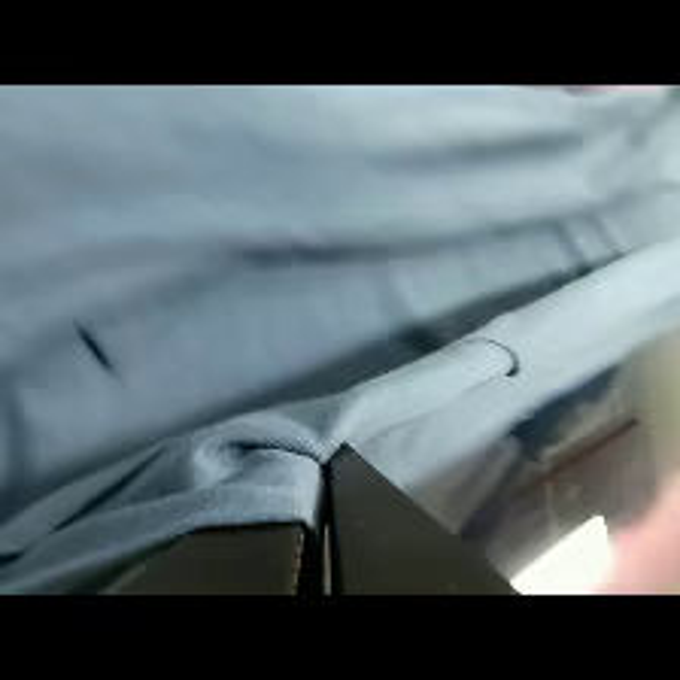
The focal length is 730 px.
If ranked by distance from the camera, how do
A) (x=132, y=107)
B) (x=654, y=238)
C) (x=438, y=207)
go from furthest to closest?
(x=654, y=238)
(x=438, y=207)
(x=132, y=107)

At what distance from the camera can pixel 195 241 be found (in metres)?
0.295

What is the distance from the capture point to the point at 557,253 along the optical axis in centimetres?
45.2

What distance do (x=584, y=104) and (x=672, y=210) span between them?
0.429 feet

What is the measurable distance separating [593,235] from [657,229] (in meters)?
0.086

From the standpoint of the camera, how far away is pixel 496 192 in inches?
16.38

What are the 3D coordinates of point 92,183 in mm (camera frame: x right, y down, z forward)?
(-83, -62, 269)

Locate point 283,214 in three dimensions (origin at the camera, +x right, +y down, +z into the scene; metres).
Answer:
(-0.015, -0.061, 0.322)

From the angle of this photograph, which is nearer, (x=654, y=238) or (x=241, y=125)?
(x=241, y=125)

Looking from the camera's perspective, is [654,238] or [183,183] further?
[654,238]

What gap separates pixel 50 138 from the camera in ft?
0.853

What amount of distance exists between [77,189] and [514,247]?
0.844 ft

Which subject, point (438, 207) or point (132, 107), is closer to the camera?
point (132, 107)

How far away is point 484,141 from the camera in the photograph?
410 millimetres

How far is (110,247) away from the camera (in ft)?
0.892

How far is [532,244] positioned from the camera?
43.7 centimetres

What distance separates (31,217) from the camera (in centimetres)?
25.5

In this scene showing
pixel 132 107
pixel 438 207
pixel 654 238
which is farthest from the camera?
pixel 654 238

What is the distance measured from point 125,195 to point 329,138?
4.26 inches

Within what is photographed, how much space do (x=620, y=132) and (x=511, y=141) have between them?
126 millimetres

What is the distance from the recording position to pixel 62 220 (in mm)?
261

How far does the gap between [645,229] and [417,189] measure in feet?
0.769

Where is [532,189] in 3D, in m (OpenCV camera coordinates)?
(0.130, -0.098, 0.438)
